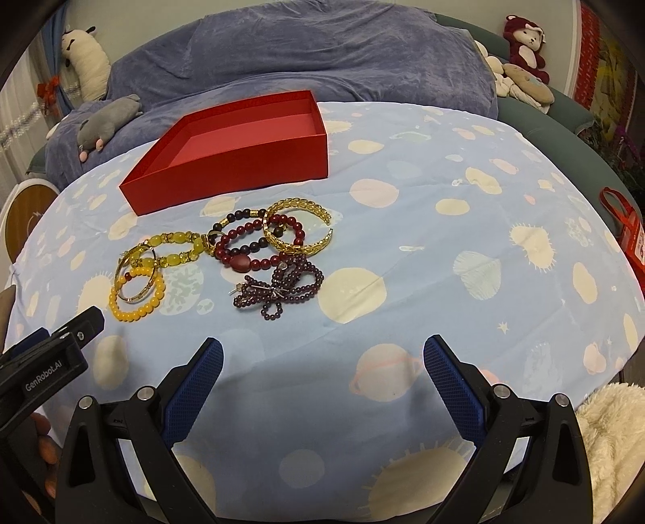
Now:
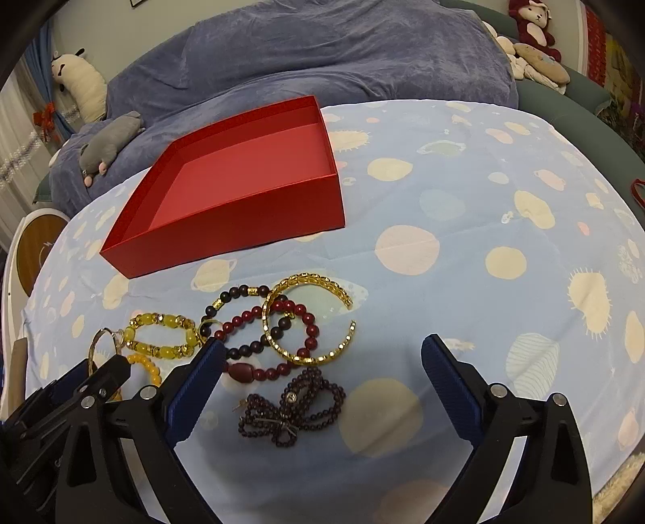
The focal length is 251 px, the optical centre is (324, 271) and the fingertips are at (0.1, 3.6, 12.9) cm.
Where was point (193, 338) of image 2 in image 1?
[200, 245]
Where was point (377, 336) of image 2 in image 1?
[349, 241]
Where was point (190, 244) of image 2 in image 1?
[200, 185]
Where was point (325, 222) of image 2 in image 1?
[313, 173]
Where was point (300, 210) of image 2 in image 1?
[295, 159]
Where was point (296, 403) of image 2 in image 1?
[286, 274]
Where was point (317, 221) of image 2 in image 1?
[306, 172]
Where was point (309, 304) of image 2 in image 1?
[298, 219]
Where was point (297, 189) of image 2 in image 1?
[293, 144]
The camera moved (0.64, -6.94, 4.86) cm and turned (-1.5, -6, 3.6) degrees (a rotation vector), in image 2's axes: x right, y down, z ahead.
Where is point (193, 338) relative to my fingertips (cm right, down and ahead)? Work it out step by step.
Same point in image 1: (200, 245)
Lens distortion: too large to triangulate
Estimated depth ≈ 15.7 cm
Right of the camera ≈ -9.4 cm
Down from the camera ≈ 4.8 cm
From the fingertips = (right, down, depth) - fingertips = (-9.4, 4.8, 15.7) - (0.1, 3.6, 12.9) = (-9.5, 1.2, 2.8) cm
Between the fingers? no
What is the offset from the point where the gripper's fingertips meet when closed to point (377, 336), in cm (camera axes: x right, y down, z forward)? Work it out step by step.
Same point in image 1: (349, 241)
Lens distortion: small
Corrected for the turn = (349, 241) rotated by (1.5, 6, -3.6) degrees = (374, 231)
Shift in y = 231 - 336 = -105 px
Pixels from centre = 231 - 271 = -40 px
Depth = (focal length · move down - pixels from centre · move ahead) / shift = (251 · (-6.94) - (-40) · 4.86) / (-105) = (-1741.94 - (-194.4)) / (-105) = -1547.54 / (-105) = 14.7 cm
Right of the camera ≈ 3.3 cm
Down from the camera ≈ 4.0 cm
From the fingertips = (right, down, depth) - fingertips = (3.3, 4.0, 14.7) - (0.1, 3.6, 12.9) = (3.2, 0.4, 1.8) cm
Between the fingers? no
